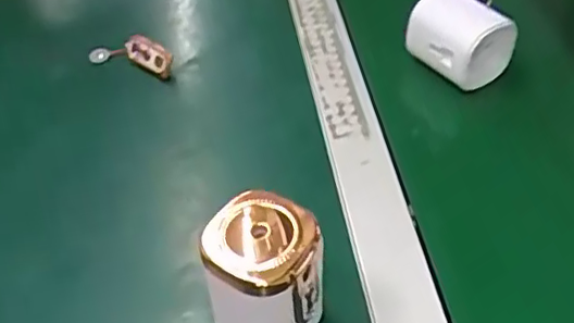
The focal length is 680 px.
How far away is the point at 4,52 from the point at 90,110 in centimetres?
7.9

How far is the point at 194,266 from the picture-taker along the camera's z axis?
1.376ft

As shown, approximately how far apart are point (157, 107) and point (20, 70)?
108 mm

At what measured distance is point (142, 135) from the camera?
56.4 centimetres

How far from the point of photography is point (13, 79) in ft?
1.725

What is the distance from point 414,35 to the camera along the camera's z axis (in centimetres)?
52.8

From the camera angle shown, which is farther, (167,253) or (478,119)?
(478,119)

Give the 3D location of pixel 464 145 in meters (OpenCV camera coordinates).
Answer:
(0.124, -0.011, 0.472)

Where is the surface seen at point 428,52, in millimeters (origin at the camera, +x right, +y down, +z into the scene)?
(110, -84, 526)

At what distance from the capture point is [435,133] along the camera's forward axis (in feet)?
1.621

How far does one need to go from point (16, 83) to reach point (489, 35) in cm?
36.2

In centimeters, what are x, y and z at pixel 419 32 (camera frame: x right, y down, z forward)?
(10.2, -10.0, 52.3)

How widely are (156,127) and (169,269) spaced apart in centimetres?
17.6

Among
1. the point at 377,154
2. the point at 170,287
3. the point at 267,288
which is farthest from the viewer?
the point at 377,154

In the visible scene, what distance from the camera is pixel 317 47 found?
21.87 inches

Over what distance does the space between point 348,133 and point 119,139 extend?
0.633 feet

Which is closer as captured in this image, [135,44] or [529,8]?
[135,44]

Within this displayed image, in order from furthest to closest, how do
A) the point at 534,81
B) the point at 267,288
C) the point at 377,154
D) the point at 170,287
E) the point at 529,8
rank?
the point at 529,8 → the point at 534,81 → the point at 377,154 → the point at 170,287 → the point at 267,288

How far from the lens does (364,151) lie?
480mm

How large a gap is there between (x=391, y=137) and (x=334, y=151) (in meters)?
0.044

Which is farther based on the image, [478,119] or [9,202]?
[9,202]

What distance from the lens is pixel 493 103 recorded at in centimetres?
51.4

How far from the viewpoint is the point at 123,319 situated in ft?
1.282
